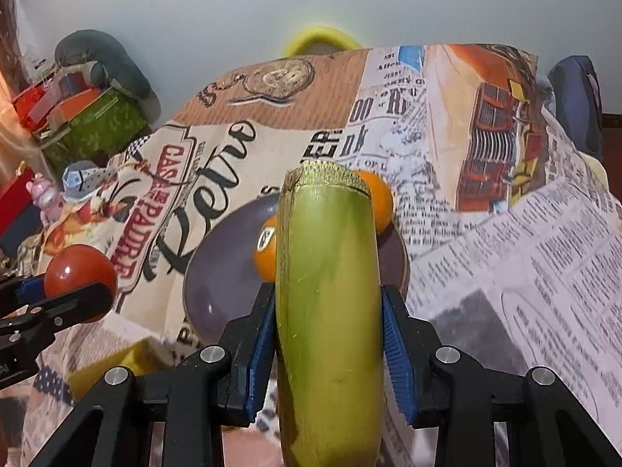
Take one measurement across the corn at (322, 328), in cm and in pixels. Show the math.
Actual span ≈ 3.3 cm
Opposite edges: (276, 330), (382, 326)
Apparent span = √((382 - 276)² + (330 - 326)²) = 106 px
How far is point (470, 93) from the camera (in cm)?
38.8
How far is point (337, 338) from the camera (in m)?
0.09
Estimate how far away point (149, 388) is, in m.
0.07
